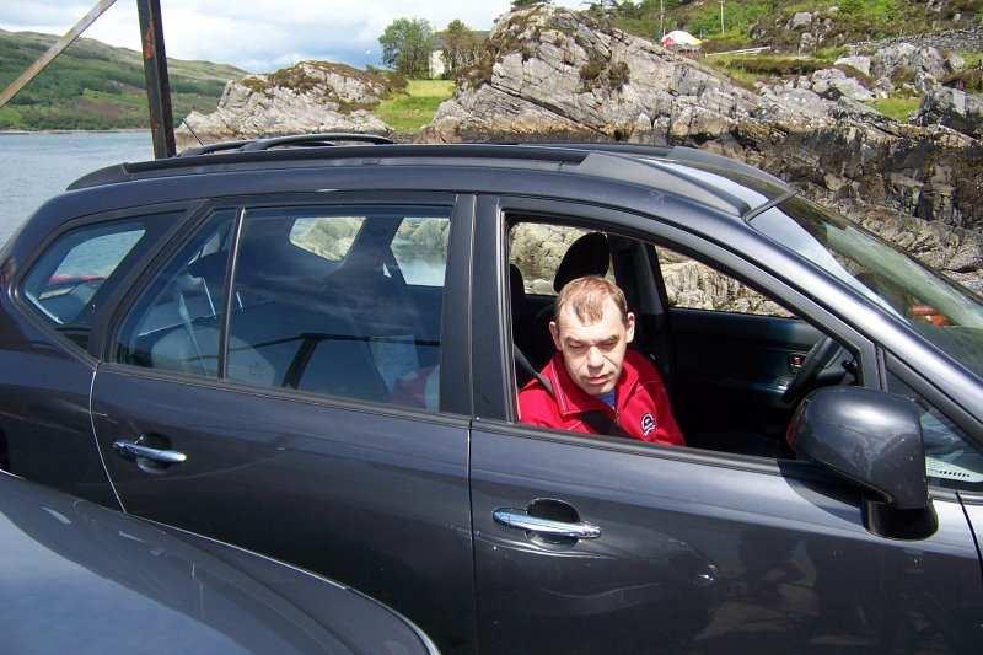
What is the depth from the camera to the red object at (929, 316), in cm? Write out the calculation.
Edge pixels: (910, 308), (949, 323)
Physical size across the line of sight ≈ 10.8 cm
Size in the image = sqrt((949 - 910)^2 + (323 - 308)^2) = 42 px
Focal length ≈ 840 px
Distance from the camera = focal length * physical size / size in the image = 840 * 10.8 / 42 = 216.0 cm
